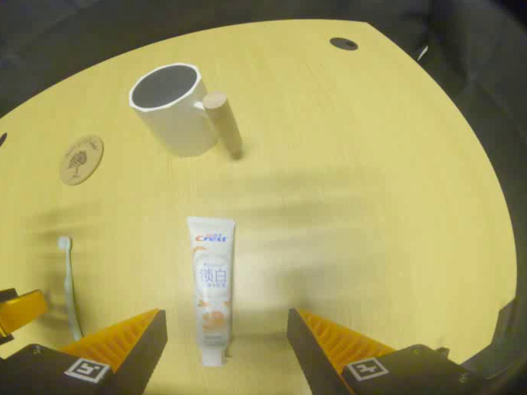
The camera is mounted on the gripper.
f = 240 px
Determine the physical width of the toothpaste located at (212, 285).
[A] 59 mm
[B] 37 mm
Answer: B
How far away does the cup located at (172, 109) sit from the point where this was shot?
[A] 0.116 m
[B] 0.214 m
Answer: B
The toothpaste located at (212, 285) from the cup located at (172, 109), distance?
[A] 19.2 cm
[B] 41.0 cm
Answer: A
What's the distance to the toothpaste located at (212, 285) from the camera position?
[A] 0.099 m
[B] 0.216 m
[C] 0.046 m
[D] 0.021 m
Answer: B
